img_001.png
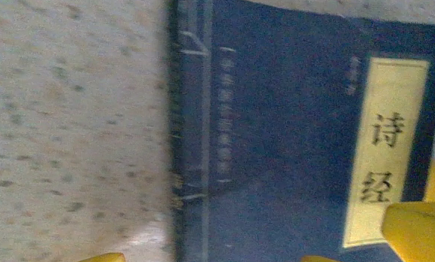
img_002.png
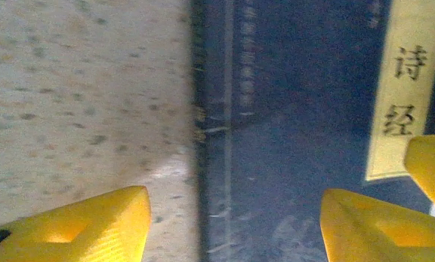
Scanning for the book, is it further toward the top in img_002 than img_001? yes
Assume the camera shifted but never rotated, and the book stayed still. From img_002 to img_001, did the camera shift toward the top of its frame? yes
